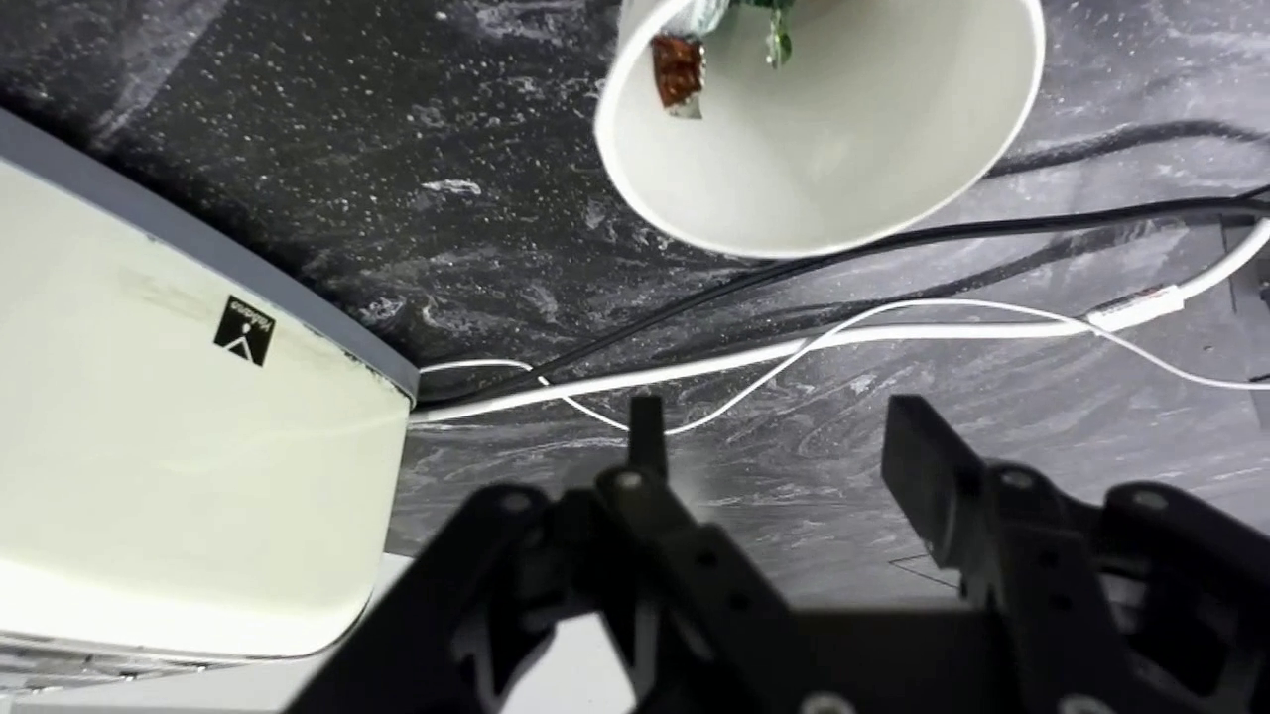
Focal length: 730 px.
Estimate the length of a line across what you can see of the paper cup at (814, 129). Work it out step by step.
Physical size ≈ 9.0 cm
Endpoints: (593, 129), (1020, 129)
Size in pixels = 1020 - 593 = 427 px
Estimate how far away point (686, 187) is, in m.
0.172
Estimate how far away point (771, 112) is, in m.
0.191
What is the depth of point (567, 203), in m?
0.327
